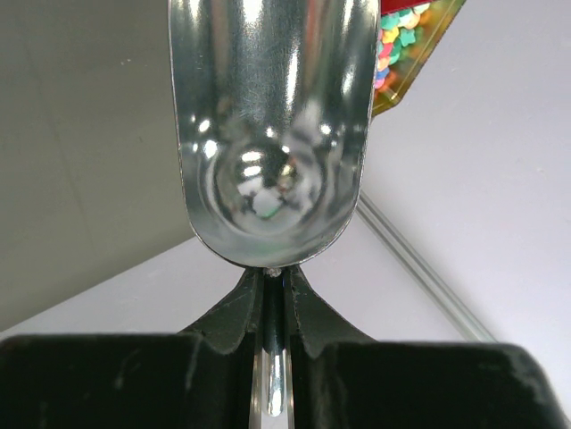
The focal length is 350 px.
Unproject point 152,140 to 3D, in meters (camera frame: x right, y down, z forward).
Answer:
(-0.128, -0.074, 0.335)

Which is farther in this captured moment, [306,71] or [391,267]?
[391,267]

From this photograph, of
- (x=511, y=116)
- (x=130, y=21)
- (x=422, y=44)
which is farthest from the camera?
(x=511, y=116)

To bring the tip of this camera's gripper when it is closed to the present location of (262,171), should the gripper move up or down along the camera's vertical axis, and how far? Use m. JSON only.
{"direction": "up", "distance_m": 0.037}

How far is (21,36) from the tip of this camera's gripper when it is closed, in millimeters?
200

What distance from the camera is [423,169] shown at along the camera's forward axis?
2.087ft

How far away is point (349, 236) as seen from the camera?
72.1 centimetres

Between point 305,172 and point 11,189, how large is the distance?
270mm

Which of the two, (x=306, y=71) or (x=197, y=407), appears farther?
(x=306, y=71)

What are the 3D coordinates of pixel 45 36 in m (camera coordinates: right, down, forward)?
(-0.144, -0.108, 0.207)

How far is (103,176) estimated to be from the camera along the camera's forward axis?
0.331 metres

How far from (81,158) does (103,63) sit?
3.60 inches

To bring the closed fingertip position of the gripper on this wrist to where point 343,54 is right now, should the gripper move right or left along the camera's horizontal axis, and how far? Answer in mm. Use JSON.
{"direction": "right", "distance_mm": 23}

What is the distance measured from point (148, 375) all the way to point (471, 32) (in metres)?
0.601

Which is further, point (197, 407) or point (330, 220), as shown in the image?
point (330, 220)

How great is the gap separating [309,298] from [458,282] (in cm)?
67.7

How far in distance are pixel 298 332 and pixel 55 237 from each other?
1.208ft

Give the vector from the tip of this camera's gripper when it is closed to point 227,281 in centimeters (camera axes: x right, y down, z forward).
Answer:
(-9.4, 8.7, 44.3)

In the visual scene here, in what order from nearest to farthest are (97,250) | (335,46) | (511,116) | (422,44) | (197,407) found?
(197,407) → (335,46) → (97,250) → (422,44) → (511,116)

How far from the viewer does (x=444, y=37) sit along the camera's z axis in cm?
51.8

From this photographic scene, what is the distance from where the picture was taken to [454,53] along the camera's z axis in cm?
51.7

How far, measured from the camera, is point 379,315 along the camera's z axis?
64.5cm

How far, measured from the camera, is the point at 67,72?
0.232 meters

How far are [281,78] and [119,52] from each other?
0.183 meters

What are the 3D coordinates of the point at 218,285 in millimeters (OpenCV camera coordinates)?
(-112, 113, 583)

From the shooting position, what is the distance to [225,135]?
0.125 meters

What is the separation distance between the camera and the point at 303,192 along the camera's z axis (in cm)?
12.7
